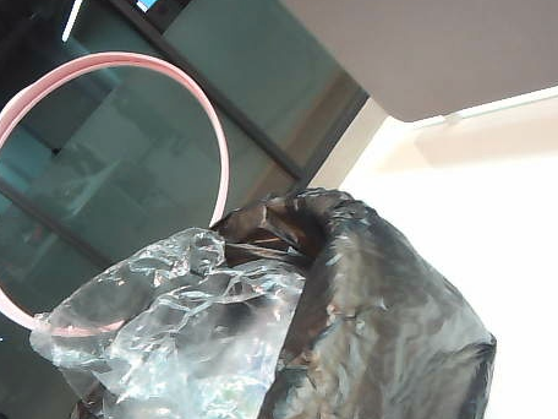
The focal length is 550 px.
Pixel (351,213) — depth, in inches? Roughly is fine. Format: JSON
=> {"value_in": 11}
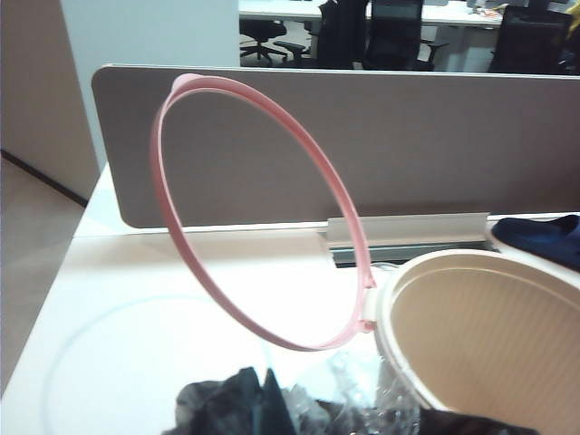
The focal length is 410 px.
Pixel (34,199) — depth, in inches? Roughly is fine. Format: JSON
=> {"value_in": 91}
